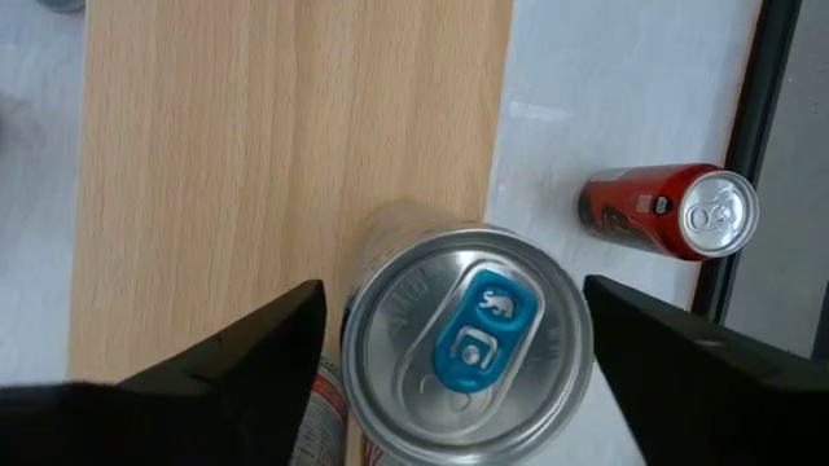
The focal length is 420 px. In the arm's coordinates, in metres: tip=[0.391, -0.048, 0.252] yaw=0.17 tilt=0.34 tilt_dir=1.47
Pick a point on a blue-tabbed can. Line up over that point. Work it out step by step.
Blue-tabbed can: at (461, 339)
Where the gripper would land: (453, 304)
Gap right in the image ≈ -0.002 m
Gap up in the image ≈ -0.003 m
Image right, in the arm's axes = (cos(yaw), sin(yaw)) = (cos(0.17), sin(0.17)) = (0.986, 0.169)
Image up, in the arm's axes = (-sin(yaw), cos(yaw)) = (-0.169, 0.986)
Move = gap right × image right + gap up × image up = -0.002 × (0.986, 0.169) + (-0.003) × (-0.169, 0.986) = (-0.001, -0.003) m
Target = tip + move = (0.391, -0.048) + (-0.001, -0.003) = (0.390, -0.051) m
Length of the move = √((-0.001)² + (-0.003)²) = 0.003 m
Lined up already (within 0.02 m)? 0.003 < 0.02, so yes
